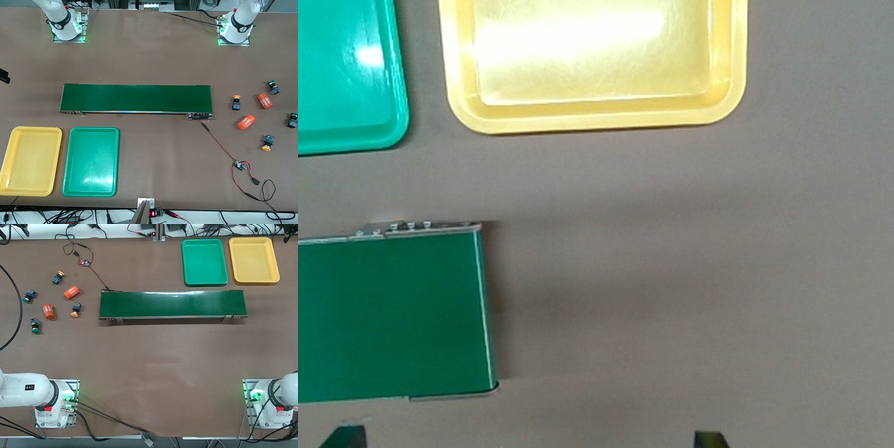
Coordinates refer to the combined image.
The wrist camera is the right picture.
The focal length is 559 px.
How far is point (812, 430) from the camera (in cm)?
60.6
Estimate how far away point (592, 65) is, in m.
0.51
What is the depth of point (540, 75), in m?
0.52
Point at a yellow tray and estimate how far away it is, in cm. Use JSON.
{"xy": [589, 9], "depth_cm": 50.2}
